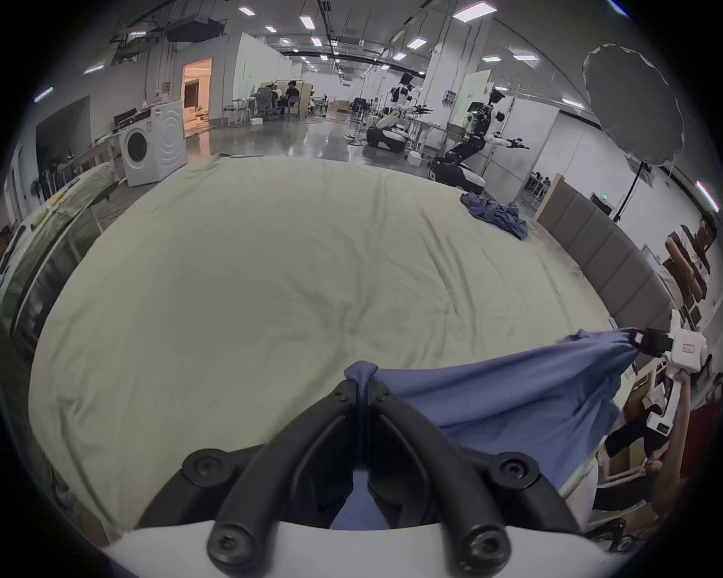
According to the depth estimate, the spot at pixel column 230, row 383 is one hundred ninety-five millimetres from the camera.
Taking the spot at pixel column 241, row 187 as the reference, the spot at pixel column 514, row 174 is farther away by one thousand six hundred eighty-seven millimetres.
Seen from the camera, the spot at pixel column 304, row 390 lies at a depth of two hundred twelve millimetres.
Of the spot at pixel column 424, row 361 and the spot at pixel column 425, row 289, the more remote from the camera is the spot at pixel column 425, row 289.
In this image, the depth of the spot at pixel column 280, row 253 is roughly three hundred fifty millimetres.
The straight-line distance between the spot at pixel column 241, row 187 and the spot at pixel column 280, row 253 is three hundred forty-seven millimetres.
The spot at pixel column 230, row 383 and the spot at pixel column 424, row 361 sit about two hundred forty-one millimetres from each other.
